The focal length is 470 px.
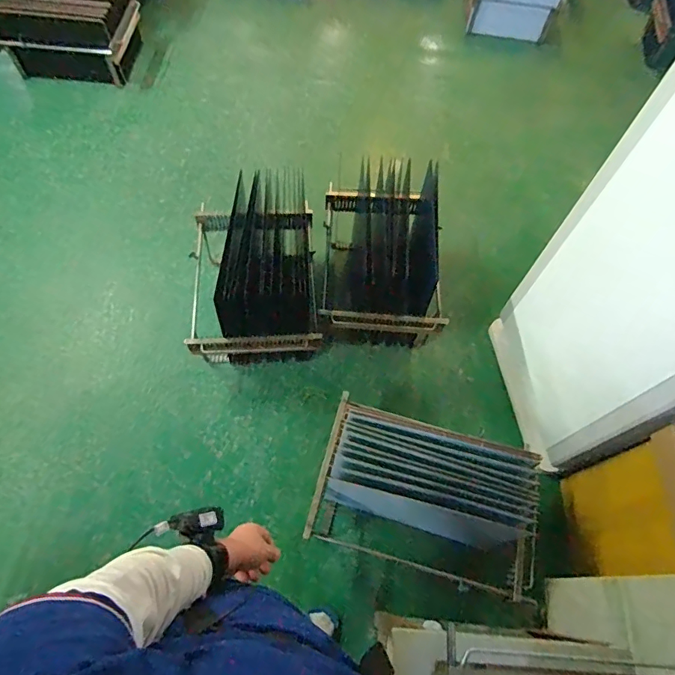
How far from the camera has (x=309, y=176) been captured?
170.9 centimetres

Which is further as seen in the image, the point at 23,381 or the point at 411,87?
the point at 411,87

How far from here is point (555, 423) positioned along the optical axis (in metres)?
1.388

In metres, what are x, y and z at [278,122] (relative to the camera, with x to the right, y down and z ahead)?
(-0.273, -0.986, 2.132)

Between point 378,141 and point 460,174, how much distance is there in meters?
0.400

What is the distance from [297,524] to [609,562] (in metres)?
0.878

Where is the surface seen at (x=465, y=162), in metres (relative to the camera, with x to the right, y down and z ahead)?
(0.589, -0.811, 2.150)

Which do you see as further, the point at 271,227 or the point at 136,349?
the point at 136,349

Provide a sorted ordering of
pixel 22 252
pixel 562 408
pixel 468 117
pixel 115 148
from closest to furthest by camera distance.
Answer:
pixel 562 408 < pixel 22 252 < pixel 115 148 < pixel 468 117

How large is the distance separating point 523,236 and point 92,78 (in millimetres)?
2088

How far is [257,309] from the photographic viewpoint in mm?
1442

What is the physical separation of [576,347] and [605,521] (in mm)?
495

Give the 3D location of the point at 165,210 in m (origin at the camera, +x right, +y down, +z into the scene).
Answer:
(-0.704, -0.520, 1.907)

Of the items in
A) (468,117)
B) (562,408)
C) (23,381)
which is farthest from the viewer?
(468,117)

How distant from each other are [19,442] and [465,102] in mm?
2540

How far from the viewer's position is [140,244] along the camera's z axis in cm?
181.7

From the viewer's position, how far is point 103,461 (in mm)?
1466

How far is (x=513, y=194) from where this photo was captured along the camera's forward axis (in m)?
2.005

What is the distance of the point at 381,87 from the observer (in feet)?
8.012

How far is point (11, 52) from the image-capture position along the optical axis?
2.105 m

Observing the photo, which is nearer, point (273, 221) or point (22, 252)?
point (273, 221)

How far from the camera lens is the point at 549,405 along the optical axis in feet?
4.647

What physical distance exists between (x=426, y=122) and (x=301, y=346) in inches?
58.82
